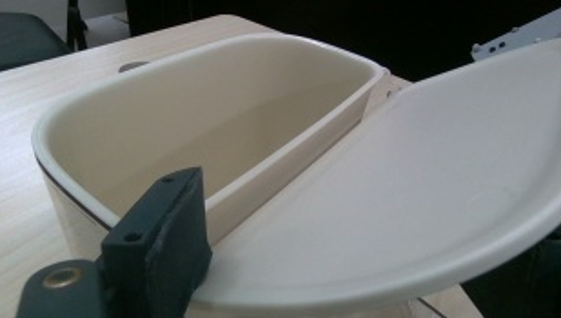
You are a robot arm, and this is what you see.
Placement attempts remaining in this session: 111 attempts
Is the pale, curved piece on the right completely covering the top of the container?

No, the top of the container is open.

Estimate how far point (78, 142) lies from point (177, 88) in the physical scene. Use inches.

Roughly 2.1 inches.

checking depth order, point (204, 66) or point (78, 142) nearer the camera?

Point (78, 142).

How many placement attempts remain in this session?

111 attempts

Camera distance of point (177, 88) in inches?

Roughly 7.1 inches.

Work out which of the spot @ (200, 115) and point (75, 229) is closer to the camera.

Point (75, 229).

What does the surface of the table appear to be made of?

Light-coloured wood or wood laminate

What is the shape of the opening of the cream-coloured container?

The opening is an elongated rectangle with rounded corners.

